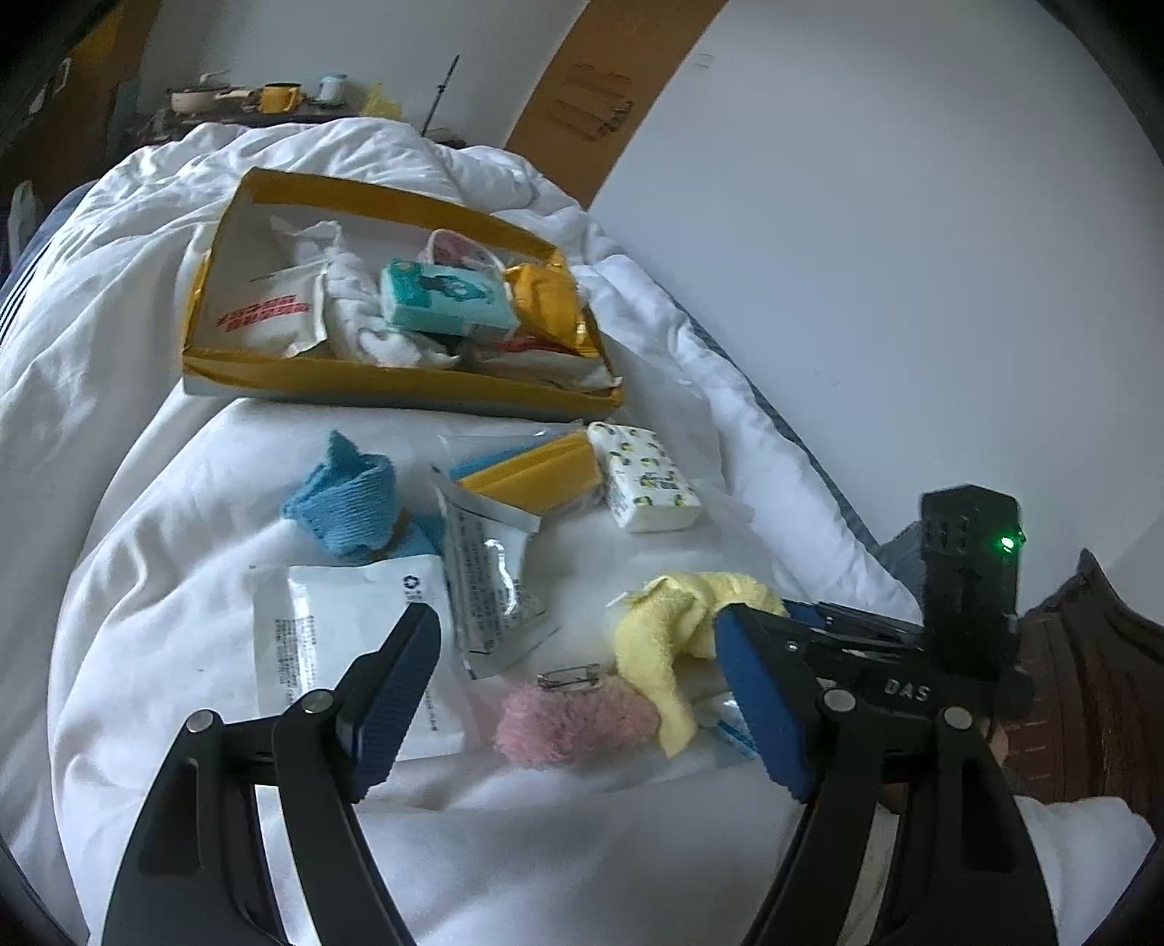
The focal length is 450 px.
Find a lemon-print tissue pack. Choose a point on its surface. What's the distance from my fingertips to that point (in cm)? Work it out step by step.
Where the fingertips would meet: at (577, 605), depth ≈ 13.1 cm
Lemon-print tissue pack: at (644, 477), depth ≈ 25.5 cm
Forward = object depth − fingertip depth = 25.5 − 13.1 = 12.4 cm
Right of the fingertips ≈ 3.8 cm
Down from the fingertips ≈ -4.1 cm
Total distance = √(forward² + right² + down²) = √(12.4² + 3.8² + (-4.1)²) = 13.6 cm
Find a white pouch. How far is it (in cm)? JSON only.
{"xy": [327, 641], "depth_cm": 14.0}
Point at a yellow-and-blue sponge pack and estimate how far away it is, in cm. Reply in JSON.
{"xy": [538, 469], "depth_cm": 23.1}
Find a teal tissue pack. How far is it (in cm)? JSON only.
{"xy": [444, 294], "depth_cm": 21.8}
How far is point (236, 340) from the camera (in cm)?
17.3
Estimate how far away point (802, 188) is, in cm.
110.5
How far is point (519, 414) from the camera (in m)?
0.284
